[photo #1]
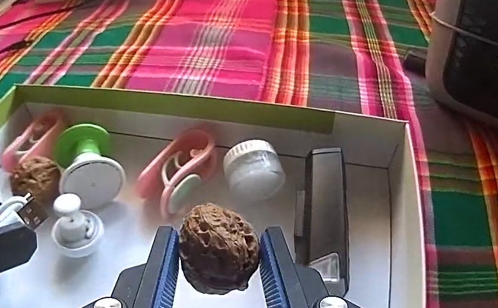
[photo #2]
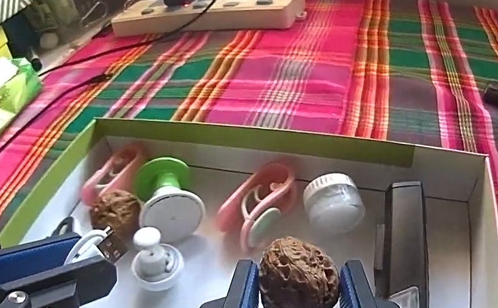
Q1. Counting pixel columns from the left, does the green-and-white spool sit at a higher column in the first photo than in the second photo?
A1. no

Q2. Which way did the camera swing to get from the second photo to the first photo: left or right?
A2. right

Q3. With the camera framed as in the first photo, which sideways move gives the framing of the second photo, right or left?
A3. left

